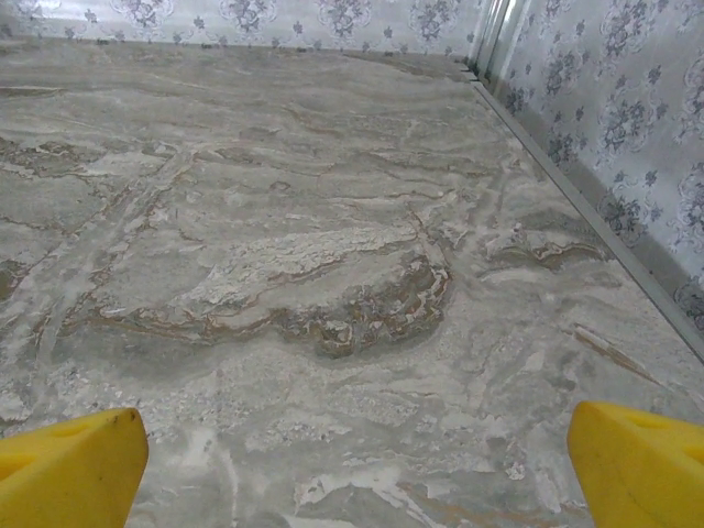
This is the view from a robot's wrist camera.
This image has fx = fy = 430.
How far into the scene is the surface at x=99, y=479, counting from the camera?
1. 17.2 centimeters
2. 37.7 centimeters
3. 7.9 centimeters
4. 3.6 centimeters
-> 3.
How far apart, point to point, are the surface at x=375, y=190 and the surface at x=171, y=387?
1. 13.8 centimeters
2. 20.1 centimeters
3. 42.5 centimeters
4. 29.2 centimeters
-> 2.
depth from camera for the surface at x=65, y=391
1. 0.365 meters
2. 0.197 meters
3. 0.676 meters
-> 2.
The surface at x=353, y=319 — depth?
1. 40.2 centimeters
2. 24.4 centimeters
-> 2.
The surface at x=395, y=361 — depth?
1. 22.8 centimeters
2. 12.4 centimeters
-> 1.
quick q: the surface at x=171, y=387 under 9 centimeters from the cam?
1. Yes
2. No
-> 2.
